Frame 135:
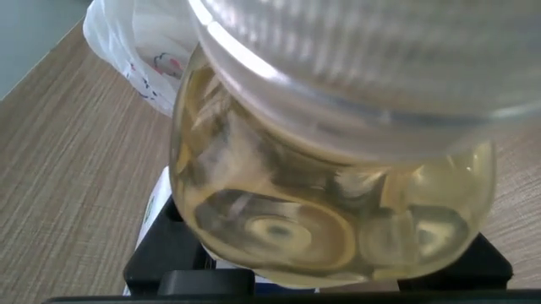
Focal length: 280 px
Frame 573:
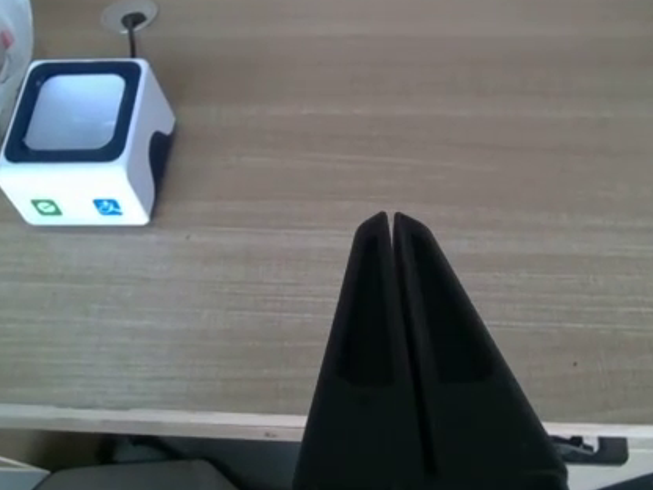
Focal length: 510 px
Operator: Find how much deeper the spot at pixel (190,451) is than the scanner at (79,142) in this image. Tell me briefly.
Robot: Estimated 62.1 centimeters.
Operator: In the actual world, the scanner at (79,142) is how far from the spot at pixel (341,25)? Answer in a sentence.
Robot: I'd say 29.5 centimeters.
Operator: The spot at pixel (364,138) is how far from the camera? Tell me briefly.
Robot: Depth: 44.2 centimeters.
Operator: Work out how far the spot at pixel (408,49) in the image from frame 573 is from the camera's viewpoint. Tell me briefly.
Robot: Somewhere near 50.7 centimeters.
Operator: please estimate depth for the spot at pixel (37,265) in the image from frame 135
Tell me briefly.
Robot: Roughly 16.6 centimeters from the viewpoint.
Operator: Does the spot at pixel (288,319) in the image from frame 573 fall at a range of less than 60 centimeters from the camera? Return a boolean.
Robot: True
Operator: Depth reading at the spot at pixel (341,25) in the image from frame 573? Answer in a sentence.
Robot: The spot at pixel (341,25) in the image from frame 573 sits about 53.1 centimeters away.
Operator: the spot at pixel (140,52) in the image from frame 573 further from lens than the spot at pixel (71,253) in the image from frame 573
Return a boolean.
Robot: True
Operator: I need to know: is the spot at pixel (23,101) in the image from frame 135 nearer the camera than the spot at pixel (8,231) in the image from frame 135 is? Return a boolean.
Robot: False
